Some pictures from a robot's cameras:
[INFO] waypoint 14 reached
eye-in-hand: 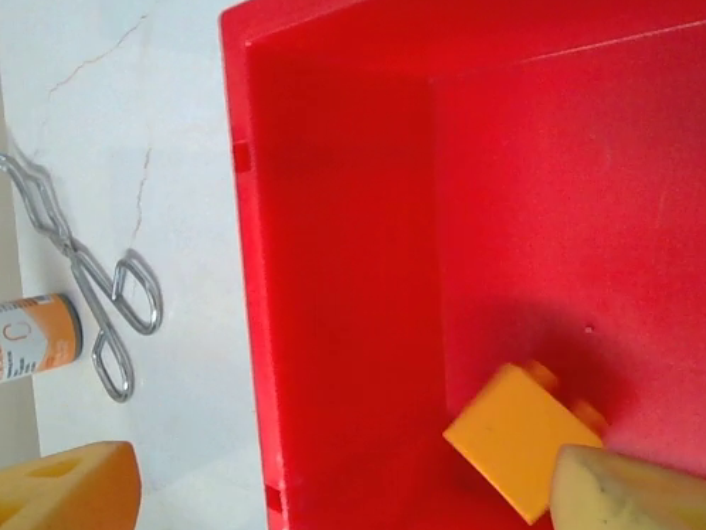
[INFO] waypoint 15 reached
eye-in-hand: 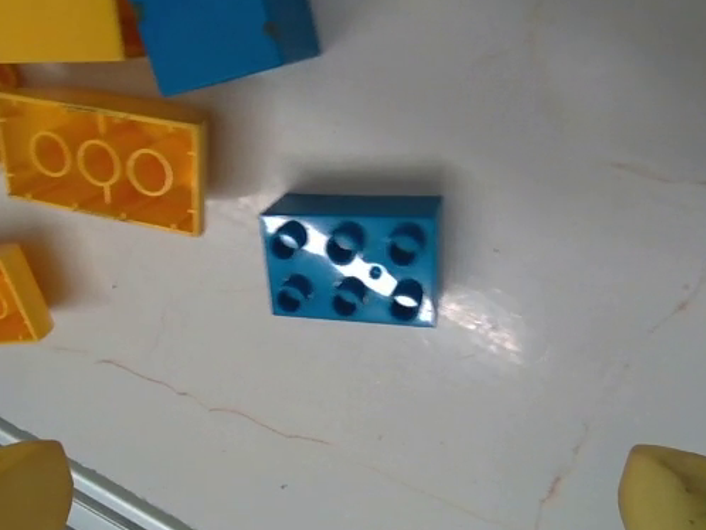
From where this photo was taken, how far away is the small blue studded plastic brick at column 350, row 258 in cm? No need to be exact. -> 15 cm.
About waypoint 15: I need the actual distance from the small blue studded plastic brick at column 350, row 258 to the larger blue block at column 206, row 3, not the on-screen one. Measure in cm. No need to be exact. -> 7 cm.
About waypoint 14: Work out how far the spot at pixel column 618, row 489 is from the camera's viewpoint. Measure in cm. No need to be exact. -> 7 cm.
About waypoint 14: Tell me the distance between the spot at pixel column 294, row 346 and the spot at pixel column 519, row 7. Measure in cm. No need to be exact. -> 9 cm.
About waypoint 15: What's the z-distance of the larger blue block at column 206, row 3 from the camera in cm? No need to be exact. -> 12 cm.
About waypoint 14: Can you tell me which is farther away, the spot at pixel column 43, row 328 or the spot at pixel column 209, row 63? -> The spot at pixel column 43, row 328.
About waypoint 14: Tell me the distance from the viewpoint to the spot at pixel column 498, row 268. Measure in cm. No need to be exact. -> 17 cm.
